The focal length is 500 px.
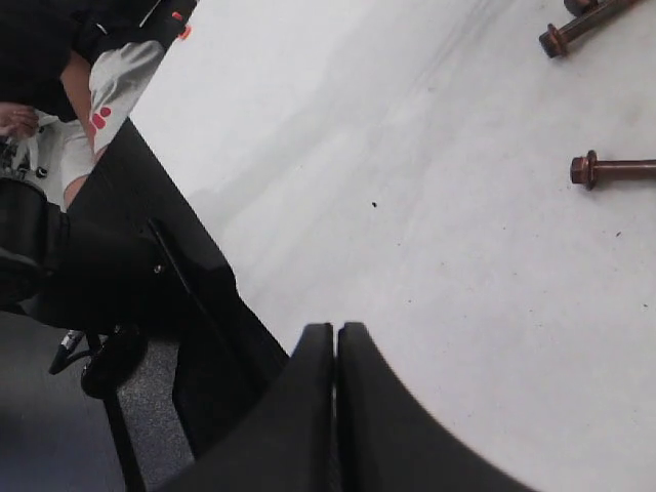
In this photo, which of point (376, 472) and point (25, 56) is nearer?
point (376, 472)

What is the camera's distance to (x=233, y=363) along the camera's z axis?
0.37 meters

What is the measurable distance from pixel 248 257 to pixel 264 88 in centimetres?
16.3

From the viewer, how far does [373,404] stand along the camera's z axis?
8.3 centimetres

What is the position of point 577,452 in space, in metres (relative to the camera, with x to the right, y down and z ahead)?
(0.106, 0.100, 0.220)

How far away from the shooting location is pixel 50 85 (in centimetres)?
120.8

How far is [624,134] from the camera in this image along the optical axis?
0.25 meters

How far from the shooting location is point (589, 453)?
0.712 feet

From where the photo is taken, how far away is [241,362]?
0.36 metres

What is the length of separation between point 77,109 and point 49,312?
941mm

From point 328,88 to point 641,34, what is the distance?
21.7 centimetres

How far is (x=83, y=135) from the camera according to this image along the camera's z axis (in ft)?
4.06

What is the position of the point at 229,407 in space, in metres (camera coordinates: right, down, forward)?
(-0.074, 0.131, 0.359)

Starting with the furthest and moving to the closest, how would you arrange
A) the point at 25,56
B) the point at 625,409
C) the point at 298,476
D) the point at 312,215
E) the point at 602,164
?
the point at 25,56 → the point at 312,215 → the point at 602,164 → the point at 625,409 → the point at 298,476

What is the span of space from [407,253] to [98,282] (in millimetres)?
260

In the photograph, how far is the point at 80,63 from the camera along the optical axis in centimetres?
120.8

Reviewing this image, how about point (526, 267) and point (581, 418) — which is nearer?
point (581, 418)

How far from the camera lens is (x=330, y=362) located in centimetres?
10.0

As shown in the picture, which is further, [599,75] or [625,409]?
[599,75]

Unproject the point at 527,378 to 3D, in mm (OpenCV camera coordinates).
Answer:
(93, 75, 242)

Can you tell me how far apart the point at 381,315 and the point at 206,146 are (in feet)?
0.91

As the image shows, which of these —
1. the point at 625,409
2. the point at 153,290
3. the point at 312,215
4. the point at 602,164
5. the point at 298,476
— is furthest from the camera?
the point at 153,290

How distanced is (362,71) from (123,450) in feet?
1.19
